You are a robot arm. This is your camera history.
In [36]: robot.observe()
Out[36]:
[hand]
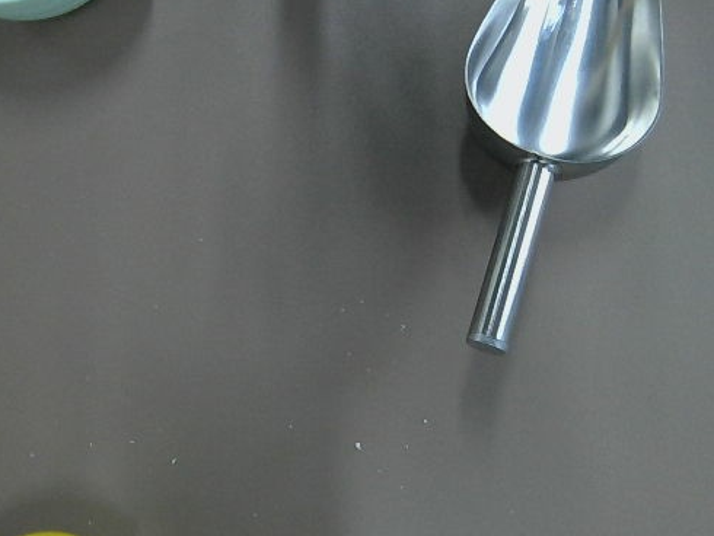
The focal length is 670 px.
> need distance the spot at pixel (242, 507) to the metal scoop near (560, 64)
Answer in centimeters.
28.6 cm.
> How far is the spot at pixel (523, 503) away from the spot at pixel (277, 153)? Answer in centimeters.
22.6 cm.
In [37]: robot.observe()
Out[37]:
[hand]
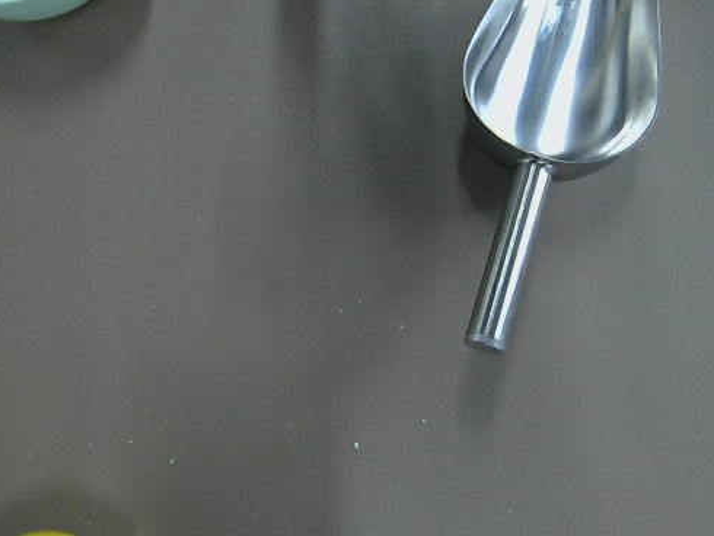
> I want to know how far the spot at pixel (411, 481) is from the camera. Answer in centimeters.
34.8 cm.
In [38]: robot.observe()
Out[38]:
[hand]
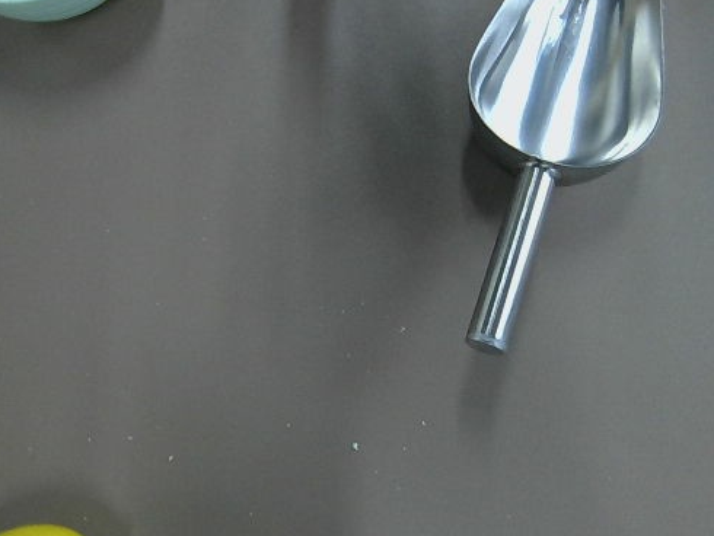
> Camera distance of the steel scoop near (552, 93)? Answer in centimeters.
36.4 cm.
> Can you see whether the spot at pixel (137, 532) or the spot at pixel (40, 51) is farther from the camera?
The spot at pixel (40, 51).
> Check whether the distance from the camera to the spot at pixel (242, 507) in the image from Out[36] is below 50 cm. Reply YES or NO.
YES.
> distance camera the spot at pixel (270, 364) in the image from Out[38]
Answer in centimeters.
35.9 cm.
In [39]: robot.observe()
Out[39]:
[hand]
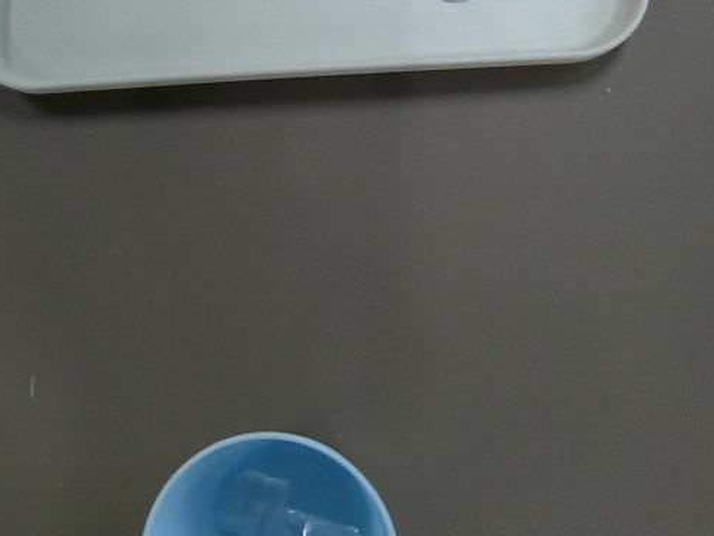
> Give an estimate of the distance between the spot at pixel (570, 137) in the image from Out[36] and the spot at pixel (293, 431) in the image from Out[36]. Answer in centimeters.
20.9 cm.
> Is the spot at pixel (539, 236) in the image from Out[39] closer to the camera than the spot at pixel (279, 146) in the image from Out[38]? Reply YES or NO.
YES.
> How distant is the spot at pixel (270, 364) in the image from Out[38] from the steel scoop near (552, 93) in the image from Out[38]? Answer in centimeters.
20.9 cm.
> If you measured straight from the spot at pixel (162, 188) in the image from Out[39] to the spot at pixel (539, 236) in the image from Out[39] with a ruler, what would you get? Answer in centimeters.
16.5 cm.
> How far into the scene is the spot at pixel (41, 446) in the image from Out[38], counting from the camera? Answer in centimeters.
35.2 cm.
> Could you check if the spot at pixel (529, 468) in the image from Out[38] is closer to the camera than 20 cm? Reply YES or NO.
NO.
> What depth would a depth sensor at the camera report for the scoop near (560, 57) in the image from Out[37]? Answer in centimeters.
36.5 cm.
